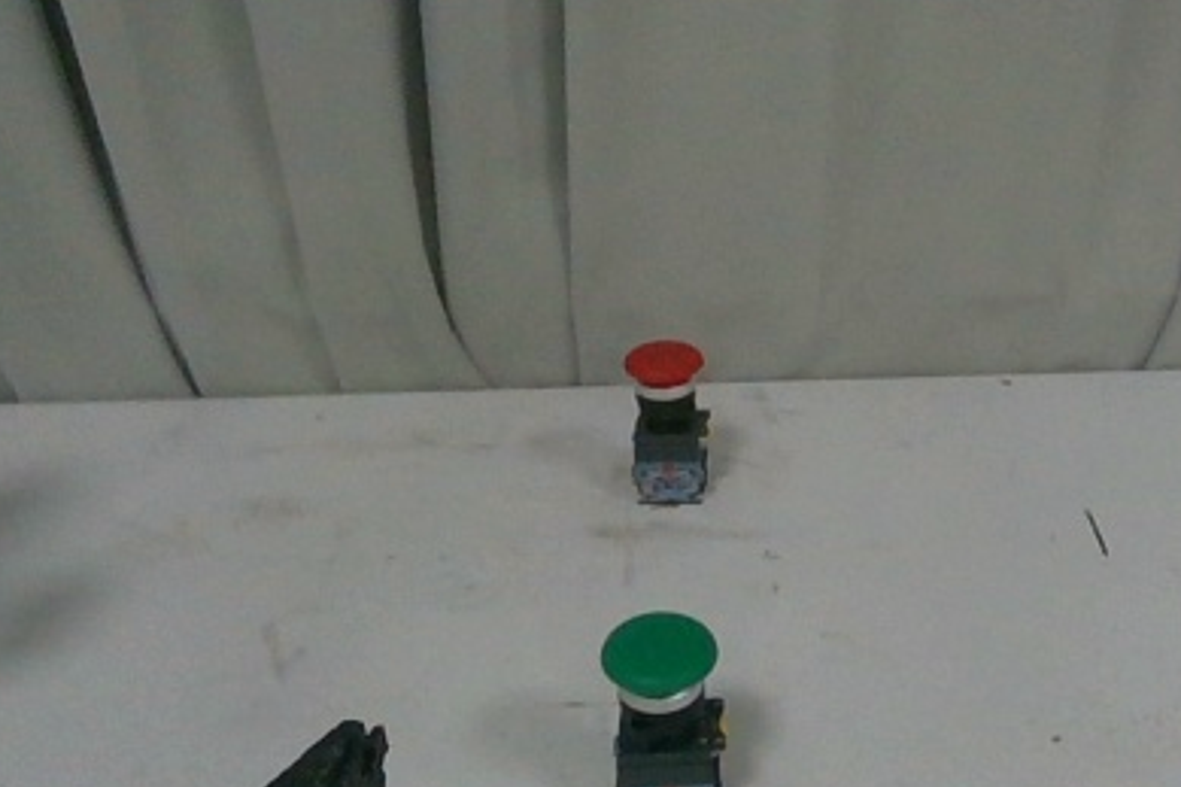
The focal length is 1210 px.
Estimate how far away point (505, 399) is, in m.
0.71
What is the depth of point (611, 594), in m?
0.55
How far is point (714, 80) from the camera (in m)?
0.60
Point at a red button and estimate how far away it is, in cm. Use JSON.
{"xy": [663, 363], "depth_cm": 58.2}
